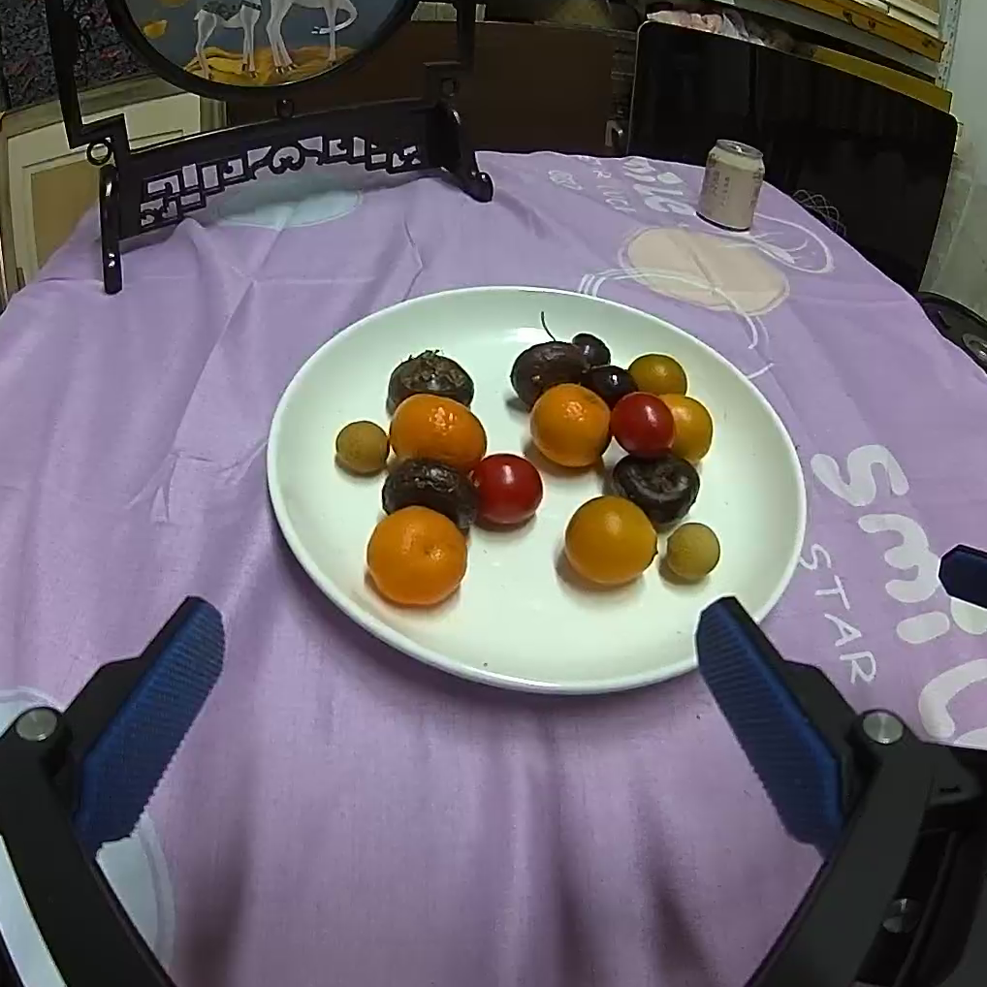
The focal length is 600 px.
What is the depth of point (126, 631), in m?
0.215
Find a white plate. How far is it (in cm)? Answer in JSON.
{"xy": [514, 628], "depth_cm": 22.6}
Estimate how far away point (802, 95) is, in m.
1.039
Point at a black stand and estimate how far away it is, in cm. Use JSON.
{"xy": [153, 186], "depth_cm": 47.5}
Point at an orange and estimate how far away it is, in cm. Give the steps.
Position in the image: (417, 554)
Edge pixels: (366, 556), (465, 556)
Size in the image = 465 - 366 = 99 px
Actual size ≈ 3.7 cm
Distance from the camera = focal length × actual size / size in the image = 600 × 3.7 / 99 = 22.4 cm
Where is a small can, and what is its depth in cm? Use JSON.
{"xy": [735, 169], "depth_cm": 52.7}
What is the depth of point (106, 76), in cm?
102.4
